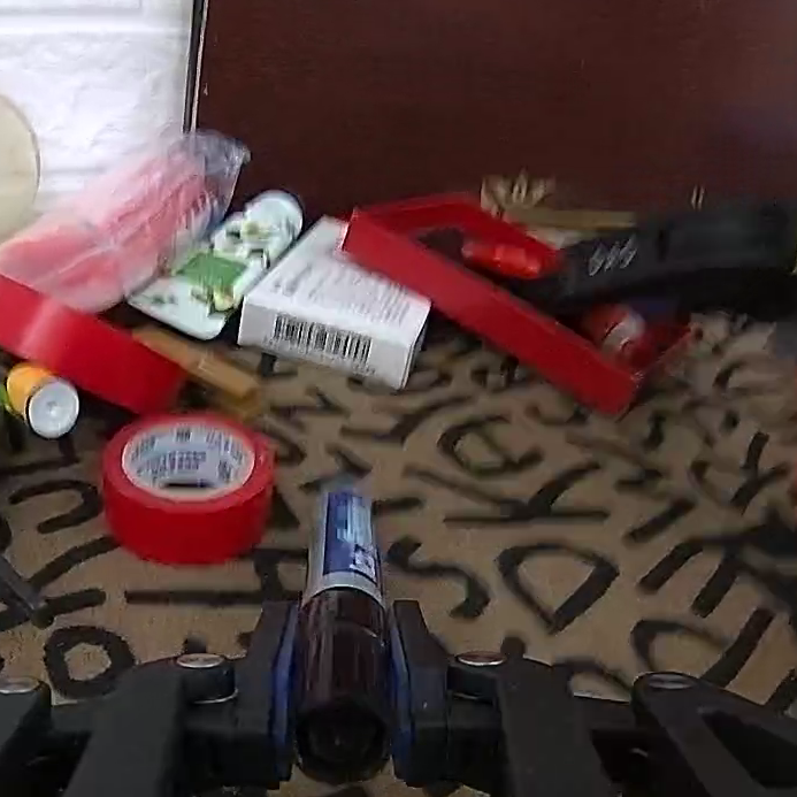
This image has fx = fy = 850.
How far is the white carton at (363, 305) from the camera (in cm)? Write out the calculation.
True size: about 6.9 cm
Endpoints: (263, 275), (425, 324)
Size in the image = sqrt((425 - 263)^2 + (324 - 275)^2) = 169 px
Depth = focal length * true size / size in the image = 850 * 6.9 / 169 = 34.7 cm
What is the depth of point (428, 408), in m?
0.309
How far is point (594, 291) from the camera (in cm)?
29.8
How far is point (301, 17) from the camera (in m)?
0.378
